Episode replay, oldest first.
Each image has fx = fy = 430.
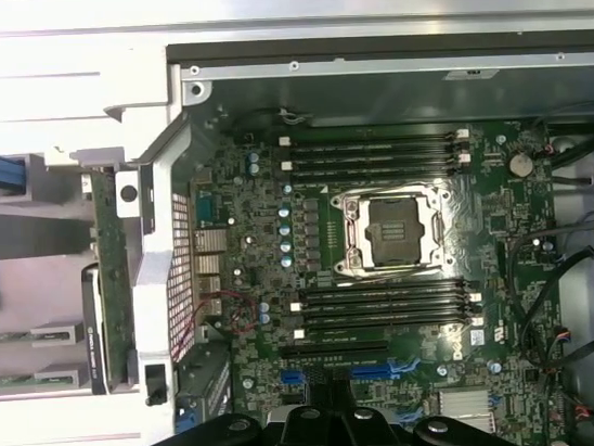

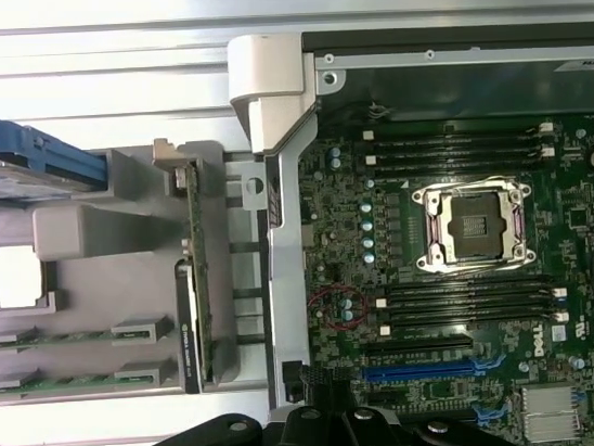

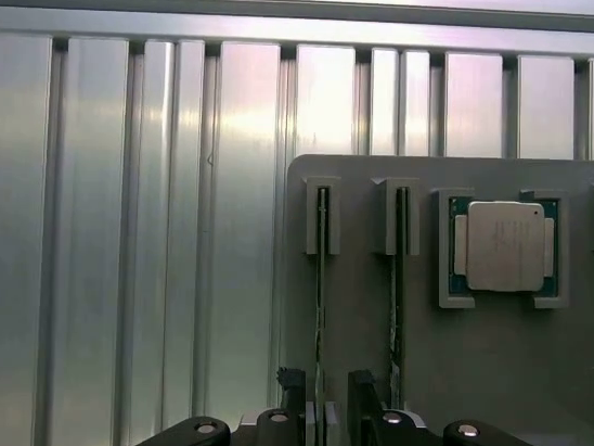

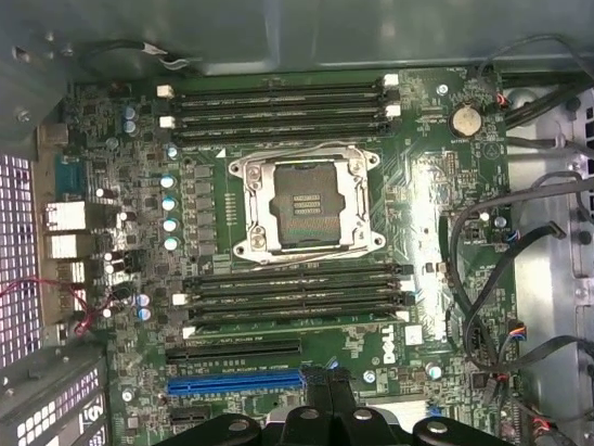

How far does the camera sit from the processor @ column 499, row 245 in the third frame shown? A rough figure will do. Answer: The depth is 20 cm.
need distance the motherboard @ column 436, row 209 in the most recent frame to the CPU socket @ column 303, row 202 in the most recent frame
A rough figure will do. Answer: Roughly 9 cm in a straight line.
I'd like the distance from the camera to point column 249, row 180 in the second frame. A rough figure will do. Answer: It's about 22 cm away.
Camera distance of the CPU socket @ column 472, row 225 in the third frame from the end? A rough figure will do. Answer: About 35 cm.
